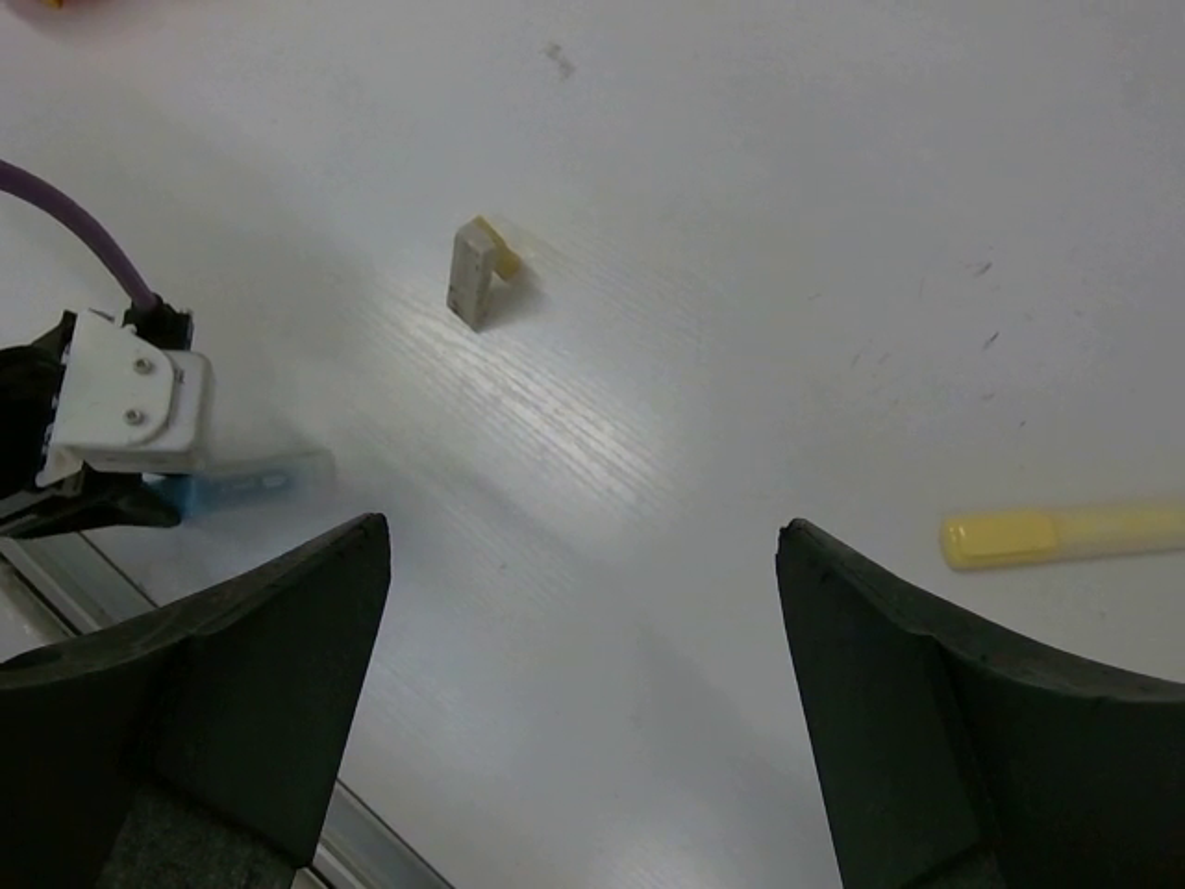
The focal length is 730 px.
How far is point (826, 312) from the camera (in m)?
0.369
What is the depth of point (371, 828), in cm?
36.1
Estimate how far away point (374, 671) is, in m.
0.374
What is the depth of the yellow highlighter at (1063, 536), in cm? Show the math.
Actual span ≈ 2.3 cm
Endpoints: (1061, 509), (1065, 561)
Span in pixels = sqrt((1065 - 1061)^2 + (561 - 509)^2) = 52 px
Distance = focal length * actual span / span in pixels = 730 * 2.3 / 52 = 32.3 cm
